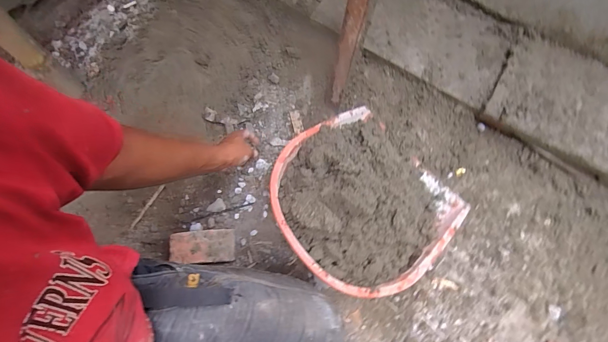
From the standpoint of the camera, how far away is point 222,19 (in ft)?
3.262

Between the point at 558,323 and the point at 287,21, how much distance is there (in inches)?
41.04

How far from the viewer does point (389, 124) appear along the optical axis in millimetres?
888

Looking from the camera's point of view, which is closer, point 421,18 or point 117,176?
point 117,176

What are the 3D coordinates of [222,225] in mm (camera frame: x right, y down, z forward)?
(-206, 137, 814)

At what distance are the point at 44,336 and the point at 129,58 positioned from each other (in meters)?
0.893

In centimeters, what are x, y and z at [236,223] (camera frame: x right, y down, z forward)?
(-17.3, 13.5, 83.2)

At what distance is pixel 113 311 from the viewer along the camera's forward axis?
1.083 ft

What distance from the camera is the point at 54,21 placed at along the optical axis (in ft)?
3.240

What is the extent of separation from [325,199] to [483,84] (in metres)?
0.583

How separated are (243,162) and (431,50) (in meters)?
0.639

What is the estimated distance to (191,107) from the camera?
91.5 cm

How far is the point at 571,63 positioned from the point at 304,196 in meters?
0.838

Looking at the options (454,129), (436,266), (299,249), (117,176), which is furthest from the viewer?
(454,129)

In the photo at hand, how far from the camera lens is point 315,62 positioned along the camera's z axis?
0.945 meters

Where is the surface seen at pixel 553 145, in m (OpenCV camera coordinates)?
(0.629, -0.064, 0.812)

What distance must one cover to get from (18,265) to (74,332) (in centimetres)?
9.8

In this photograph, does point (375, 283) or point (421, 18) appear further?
point (421, 18)

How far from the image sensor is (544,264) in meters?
0.759

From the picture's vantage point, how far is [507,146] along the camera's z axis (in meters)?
0.869

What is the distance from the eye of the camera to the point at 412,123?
88.6 cm

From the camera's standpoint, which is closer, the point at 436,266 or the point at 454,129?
the point at 436,266

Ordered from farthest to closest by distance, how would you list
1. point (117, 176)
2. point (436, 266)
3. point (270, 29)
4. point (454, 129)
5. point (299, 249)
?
point (270, 29) > point (454, 129) > point (436, 266) > point (299, 249) > point (117, 176)
